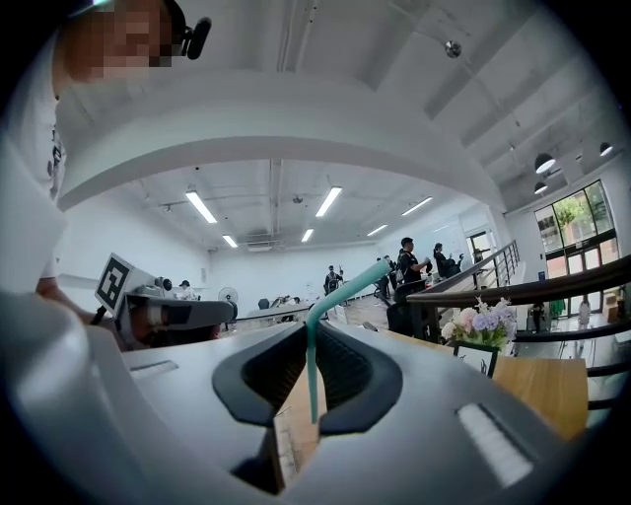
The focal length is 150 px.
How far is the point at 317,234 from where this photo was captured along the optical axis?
600.0 centimetres

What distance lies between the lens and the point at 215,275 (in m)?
5.102

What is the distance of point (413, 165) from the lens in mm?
1260

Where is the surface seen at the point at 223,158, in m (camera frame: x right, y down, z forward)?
(-0.669, -0.669, 0.878)

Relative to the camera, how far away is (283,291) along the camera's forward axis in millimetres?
5464

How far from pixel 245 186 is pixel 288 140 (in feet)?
8.373

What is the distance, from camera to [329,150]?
1.023 m

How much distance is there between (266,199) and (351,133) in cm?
303.3

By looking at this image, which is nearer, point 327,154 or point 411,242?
point 327,154

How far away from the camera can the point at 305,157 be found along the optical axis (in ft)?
3.471

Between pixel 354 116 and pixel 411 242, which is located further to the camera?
pixel 411 242

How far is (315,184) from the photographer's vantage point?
11.548 ft

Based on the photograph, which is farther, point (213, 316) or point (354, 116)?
point (354, 116)

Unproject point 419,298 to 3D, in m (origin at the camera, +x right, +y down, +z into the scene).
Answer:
(0.687, 0.317, 0.845)

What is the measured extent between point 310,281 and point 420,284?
190.62 inches

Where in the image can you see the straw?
[312, 371]

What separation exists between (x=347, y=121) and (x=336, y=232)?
201.13 inches

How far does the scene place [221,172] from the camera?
236.3 cm
